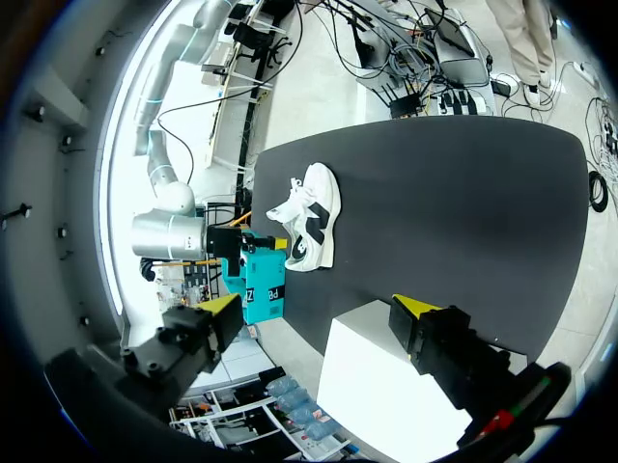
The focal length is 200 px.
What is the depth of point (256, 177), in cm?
96.9
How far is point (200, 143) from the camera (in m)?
2.771
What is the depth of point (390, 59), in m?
0.774
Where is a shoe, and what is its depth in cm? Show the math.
Location: (311, 217)
Edges: (294, 177), (328, 269)
Span in the image = √((328 − 294)² + (269 − 177)²) = 98 px
True span ≈ 26.3 cm
Distance = focal length × true span ÷ span in the image = 200 × 26.3 ÷ 98 = 53.7 cm
